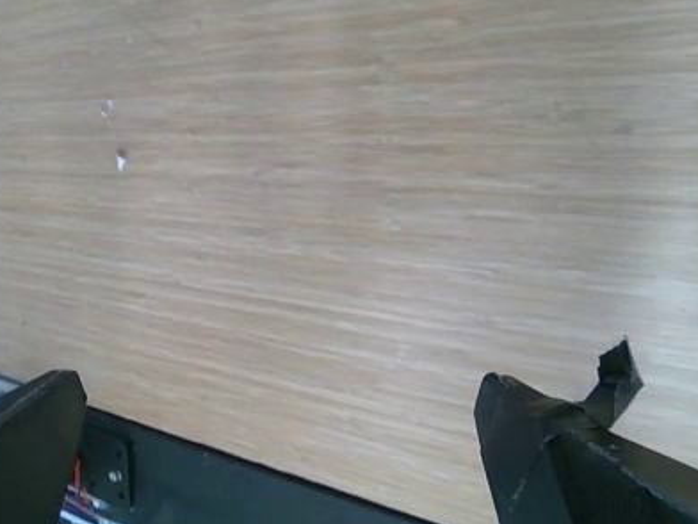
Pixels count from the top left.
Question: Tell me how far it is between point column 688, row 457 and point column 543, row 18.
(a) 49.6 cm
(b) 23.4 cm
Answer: (b)

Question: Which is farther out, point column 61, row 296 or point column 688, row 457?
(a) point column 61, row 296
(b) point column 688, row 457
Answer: (a)

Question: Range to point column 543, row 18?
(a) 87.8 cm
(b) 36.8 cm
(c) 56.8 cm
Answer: (b)

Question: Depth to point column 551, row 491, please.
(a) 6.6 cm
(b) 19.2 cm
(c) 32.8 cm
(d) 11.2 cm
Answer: (d)

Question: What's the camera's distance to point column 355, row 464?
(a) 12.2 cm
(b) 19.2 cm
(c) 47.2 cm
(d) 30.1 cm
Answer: (c)

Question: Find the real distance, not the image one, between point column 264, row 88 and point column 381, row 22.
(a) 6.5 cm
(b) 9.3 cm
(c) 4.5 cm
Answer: (b)

